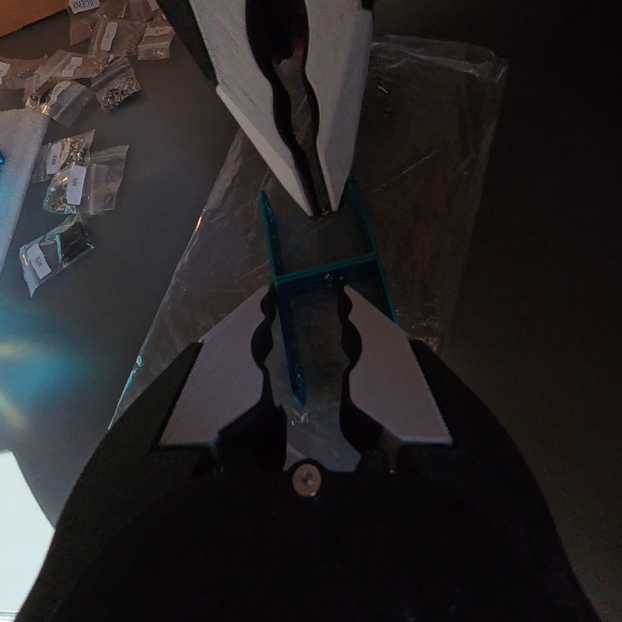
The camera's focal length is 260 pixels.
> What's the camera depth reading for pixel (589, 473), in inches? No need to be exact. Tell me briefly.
I'd estimate 5in.
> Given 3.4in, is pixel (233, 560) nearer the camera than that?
Yep.
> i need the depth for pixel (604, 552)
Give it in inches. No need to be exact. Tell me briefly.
4in or so.
